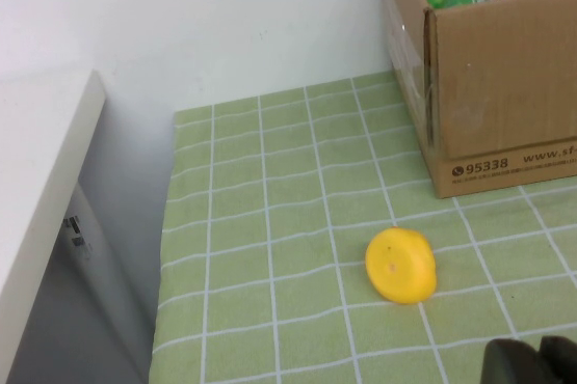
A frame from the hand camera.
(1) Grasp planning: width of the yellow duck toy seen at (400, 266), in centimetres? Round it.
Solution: 5 centimetres
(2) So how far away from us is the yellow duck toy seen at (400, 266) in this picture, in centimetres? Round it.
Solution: 41 centimetres
